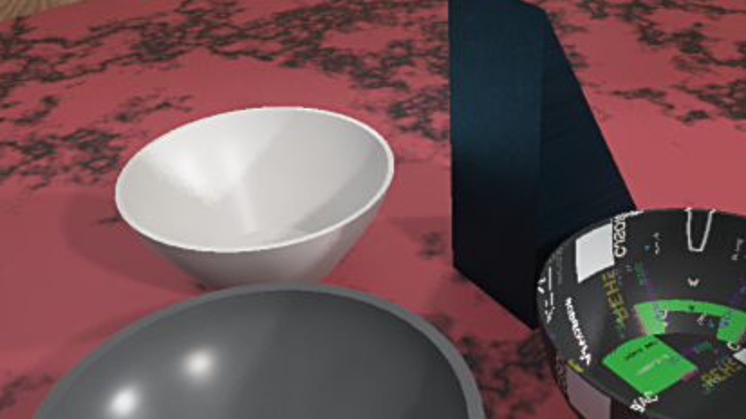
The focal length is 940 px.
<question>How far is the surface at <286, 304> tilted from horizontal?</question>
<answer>73 deg</answer>
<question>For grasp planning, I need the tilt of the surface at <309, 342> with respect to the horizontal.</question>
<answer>52 deg</answer>
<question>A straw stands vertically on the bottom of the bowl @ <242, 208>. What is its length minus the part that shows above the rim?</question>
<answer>44mm</answer>
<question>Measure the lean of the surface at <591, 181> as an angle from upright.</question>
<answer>0 deg</answer>
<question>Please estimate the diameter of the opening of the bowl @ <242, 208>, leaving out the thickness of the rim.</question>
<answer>103mm</answer>
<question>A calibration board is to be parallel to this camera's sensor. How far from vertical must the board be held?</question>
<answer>33 deg</answer>
